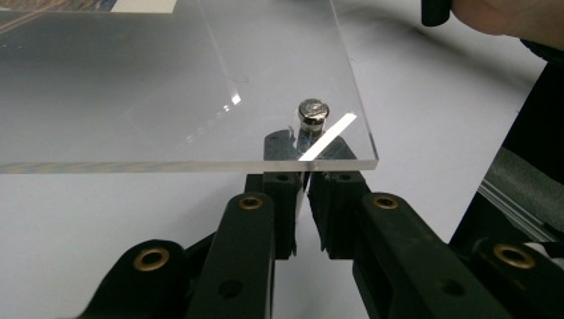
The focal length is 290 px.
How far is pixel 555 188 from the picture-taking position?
1209 mm

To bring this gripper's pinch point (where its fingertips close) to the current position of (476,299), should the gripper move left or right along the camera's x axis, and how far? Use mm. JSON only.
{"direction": "right", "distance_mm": 21}

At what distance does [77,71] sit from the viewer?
0.15 meters

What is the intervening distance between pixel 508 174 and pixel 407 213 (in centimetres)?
144.0

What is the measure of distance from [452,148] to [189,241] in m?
0.17

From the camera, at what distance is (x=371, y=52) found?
0.24 m

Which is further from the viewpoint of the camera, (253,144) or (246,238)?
(253,144)

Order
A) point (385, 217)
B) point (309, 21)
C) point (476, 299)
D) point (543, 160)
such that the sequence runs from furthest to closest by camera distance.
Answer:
point (543, 160) > point (309, 21) > point (385, 217) > point (476, 299)

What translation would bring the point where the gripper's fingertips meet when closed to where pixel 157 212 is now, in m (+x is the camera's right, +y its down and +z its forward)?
(-0.062, 0.020, 0.009)

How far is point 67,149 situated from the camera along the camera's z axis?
12.7 centimetres

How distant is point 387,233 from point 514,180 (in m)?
1.45

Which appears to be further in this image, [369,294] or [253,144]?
[253,144]

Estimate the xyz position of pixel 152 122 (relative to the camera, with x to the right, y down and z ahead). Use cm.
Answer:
(-6.6, -1.9, 14.6)

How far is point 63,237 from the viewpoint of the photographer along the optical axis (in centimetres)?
10.6

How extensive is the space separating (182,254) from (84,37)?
0.571 ft

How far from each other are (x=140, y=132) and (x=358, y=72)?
157 millimetres

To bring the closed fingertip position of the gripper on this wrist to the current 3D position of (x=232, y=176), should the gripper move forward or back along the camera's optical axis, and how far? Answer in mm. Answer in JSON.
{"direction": "forward", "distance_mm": 20}

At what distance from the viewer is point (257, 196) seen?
0.252 ft

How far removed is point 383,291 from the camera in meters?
0.07

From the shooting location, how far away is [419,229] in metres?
0.06

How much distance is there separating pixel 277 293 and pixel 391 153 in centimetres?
10.7

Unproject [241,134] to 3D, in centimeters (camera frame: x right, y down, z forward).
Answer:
(-2.1, -1.3, 15.1)

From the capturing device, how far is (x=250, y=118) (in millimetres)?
163

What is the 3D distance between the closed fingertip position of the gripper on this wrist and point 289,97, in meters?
0.08

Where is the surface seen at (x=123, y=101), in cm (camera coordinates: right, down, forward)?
(-8.3, -3.0, 15.0)

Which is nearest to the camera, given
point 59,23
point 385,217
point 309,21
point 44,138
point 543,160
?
point 385,217

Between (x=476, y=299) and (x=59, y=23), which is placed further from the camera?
(x=59, y=23)
